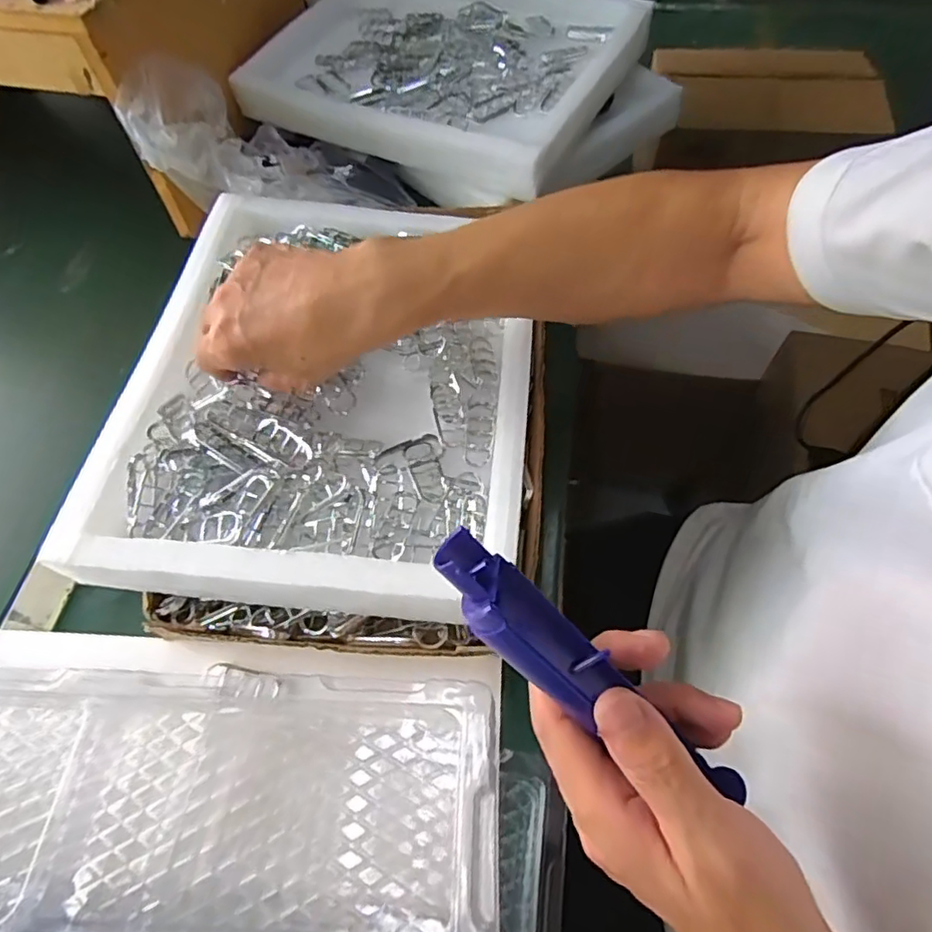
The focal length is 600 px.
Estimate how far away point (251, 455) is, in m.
0.435
